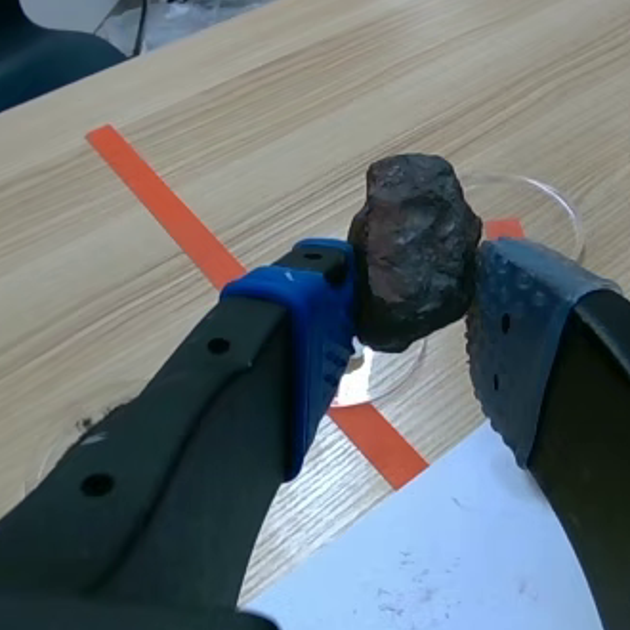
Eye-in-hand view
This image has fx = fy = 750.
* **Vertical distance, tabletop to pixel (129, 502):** 9.5 inches.
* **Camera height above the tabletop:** 12.3 inches.
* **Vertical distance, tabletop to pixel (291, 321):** 8.6 inches.
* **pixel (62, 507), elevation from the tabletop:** 9.5 inches.
